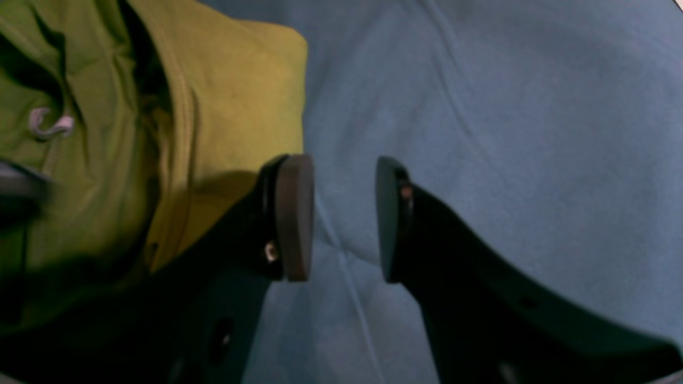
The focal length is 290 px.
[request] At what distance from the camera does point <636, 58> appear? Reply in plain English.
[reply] The depth is 8.7 inches.
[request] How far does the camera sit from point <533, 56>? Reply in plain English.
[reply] Looks like 8.9 inches.
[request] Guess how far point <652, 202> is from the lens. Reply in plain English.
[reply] Roughly 8.1 inches.
